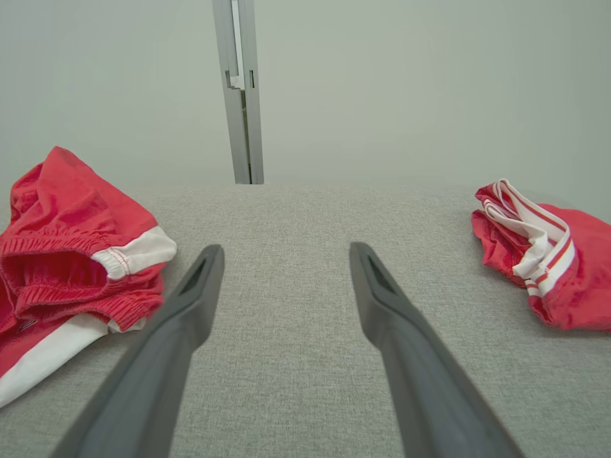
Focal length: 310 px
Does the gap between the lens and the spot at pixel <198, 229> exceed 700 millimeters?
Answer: No.
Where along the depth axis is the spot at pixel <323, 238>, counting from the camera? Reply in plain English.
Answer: The spot at pixel <323, 238> has a depth from the camera of 33.6 centimeters.
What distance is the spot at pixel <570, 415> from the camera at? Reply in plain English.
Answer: The distance between the lens and the spot at pixel <570, 415> is 19.7 centimeters.
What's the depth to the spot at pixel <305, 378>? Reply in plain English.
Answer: The estimated depth of the spot at pixel <305, 378> from the camera is 20.8 centimeters.
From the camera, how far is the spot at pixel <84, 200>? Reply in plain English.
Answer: Looking through the camera, the spot at pixel <84, 200> is about 23.3 centimeters away.
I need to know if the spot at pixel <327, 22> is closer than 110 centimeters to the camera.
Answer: Yes.
